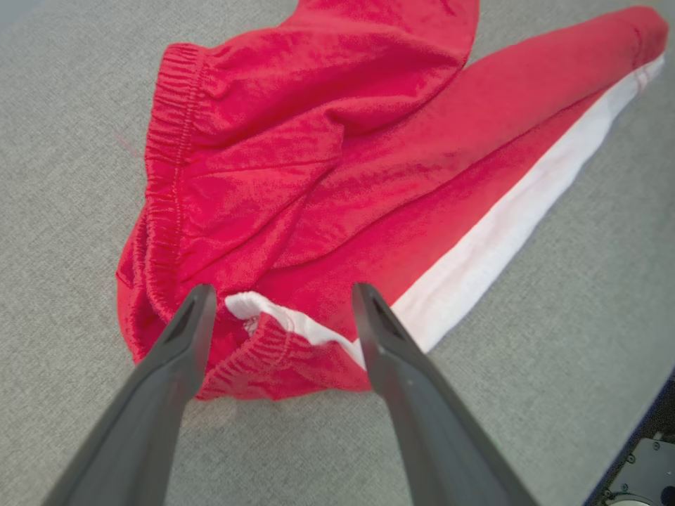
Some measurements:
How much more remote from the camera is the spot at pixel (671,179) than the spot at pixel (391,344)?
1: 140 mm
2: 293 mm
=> 1
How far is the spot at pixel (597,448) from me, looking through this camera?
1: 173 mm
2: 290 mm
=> 1
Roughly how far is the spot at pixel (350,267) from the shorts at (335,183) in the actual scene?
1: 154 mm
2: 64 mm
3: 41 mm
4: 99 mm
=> 3
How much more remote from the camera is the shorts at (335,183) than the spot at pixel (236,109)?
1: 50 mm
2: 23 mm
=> 2
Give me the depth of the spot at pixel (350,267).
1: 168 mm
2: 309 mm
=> 1
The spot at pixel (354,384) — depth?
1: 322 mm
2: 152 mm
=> 2
